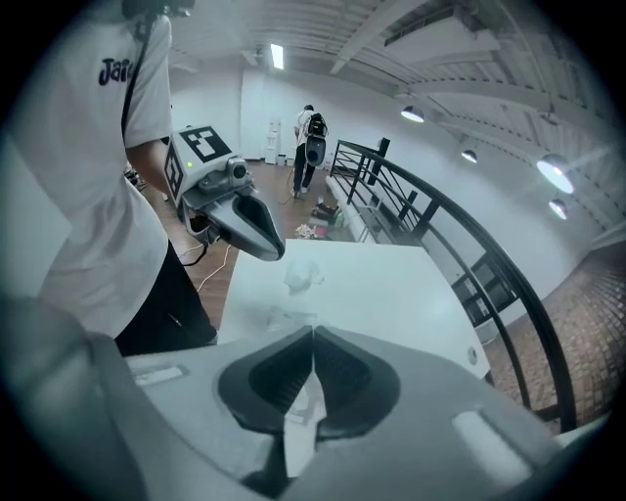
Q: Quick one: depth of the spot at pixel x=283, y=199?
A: 2.39 m
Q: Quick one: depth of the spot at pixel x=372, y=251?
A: 0.55 m
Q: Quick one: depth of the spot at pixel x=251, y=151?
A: 3.51 m
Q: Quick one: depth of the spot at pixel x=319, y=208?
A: 2.02 m
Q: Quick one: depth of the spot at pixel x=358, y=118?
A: 3.28 m
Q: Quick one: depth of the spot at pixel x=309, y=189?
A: 2.87 m
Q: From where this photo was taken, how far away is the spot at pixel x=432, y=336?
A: 0.33 m
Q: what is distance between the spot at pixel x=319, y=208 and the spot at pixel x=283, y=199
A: 0.76 m
